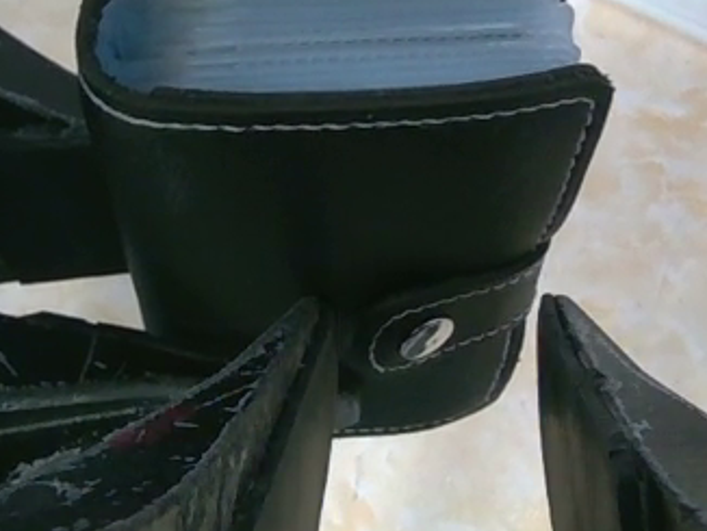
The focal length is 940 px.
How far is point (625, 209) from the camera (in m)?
0.43
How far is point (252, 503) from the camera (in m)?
0.08
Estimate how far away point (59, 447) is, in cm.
13.9
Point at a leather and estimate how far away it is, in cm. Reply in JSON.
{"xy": [374, 200], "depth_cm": 12.5}
